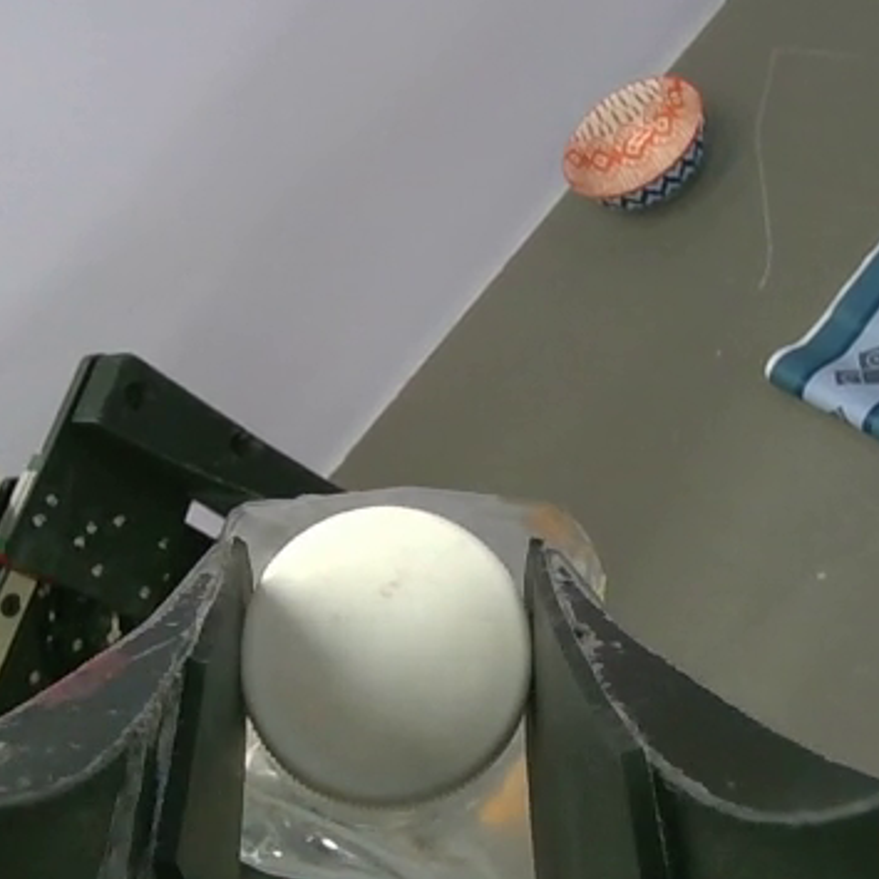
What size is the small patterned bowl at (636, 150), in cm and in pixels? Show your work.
Real size ≈ 11.3 cm
Opposite edges: (568, 182), (704, 114)
Size in the image = √((704 − 568)² + (182 − 114)²) = 152 px
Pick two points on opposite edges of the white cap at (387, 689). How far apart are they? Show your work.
Real size ≈ 3.7 cm
Opposite edges: (387, 507), (387, 805)
Size in the image = 805 − 507 = 298 px
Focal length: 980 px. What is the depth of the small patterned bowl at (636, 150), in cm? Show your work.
Depth = focal length × real size ÷ size in the image = 980 × 11.3 ÷ 152 = 72.9 cm
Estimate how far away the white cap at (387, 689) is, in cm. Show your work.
Depth = focal length × real size ÷ size in the image = 980 × 3.7 ÷ 298 = 12.2 cm
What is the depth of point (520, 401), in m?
0.771
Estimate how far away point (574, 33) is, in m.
0.850
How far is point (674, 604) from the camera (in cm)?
60.6
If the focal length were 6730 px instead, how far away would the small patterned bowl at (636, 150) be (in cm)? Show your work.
Depth = focal length × real size ÷ size in the image = 6730 × 11.3 ÷ 152 = 500.3 cm
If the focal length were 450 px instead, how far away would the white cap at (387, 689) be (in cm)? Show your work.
Depth = focal length × real size ÷ size in the image = 450 × 3.7 ÷ 298 = 5.6 cm
